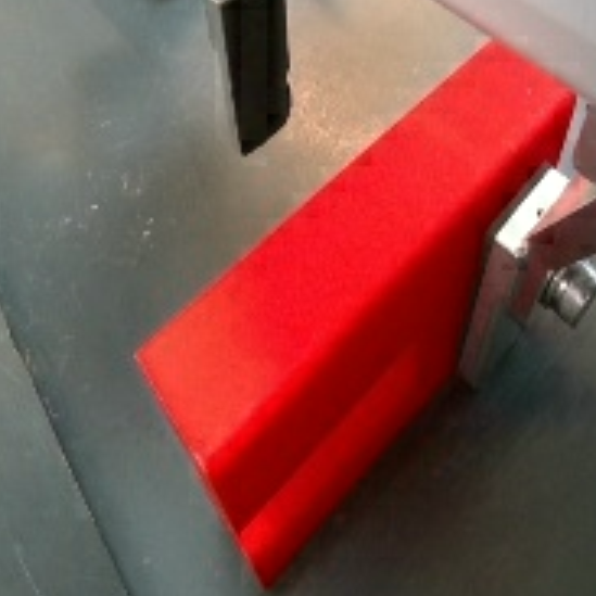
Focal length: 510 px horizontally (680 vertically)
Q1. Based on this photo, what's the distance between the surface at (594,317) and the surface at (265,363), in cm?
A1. 7.7

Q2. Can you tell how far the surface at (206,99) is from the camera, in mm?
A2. 224

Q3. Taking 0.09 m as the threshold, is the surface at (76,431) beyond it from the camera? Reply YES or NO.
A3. YES

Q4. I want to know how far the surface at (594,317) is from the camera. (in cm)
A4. 11.3

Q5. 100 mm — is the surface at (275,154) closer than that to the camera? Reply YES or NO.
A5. NO

